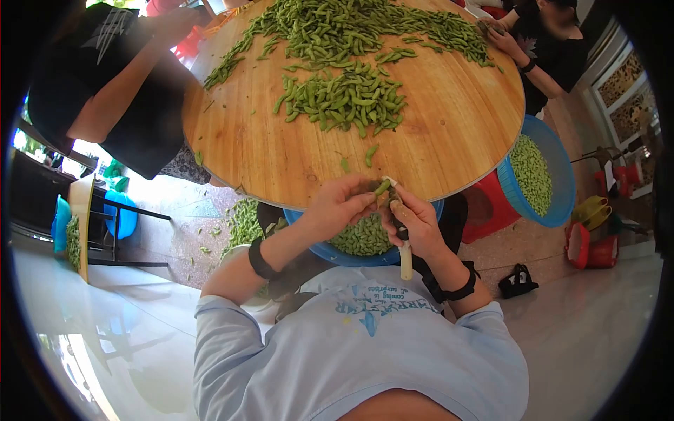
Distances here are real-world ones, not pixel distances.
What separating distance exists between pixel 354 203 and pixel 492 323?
301 millimetres

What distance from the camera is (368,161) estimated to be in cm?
38.9

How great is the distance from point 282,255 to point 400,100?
14.74 inches

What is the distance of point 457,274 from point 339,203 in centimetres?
22.5

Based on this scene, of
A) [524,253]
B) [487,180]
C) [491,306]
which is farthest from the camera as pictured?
[524,253]

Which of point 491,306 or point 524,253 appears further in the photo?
point 524,253

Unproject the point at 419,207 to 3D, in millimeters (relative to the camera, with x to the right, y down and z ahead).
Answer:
(113, 6, 295)

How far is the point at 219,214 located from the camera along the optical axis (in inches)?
47.90

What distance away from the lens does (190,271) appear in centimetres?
117.1

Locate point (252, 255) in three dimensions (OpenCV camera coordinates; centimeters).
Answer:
(-12.8, 7.6, 29.0)

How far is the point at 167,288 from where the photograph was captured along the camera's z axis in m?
1.144

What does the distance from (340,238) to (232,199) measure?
3.085 feet

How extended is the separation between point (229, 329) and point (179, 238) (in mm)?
1436

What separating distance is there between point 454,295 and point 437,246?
0.129 m

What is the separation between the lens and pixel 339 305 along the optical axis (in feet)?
0.946

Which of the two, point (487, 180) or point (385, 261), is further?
point (487, 180)

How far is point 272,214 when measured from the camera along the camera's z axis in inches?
22.64

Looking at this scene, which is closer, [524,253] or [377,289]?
[377,289]

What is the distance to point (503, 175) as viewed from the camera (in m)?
0.547

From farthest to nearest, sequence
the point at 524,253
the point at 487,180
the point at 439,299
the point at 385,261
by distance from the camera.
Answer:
the point at 524,253, the point at 487,180, the point at 385,261, the point at 439,299

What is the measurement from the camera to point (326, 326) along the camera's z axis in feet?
0.773

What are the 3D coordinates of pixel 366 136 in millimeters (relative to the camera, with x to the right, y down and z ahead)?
(52, -130, 408)

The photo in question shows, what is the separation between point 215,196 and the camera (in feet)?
4.088
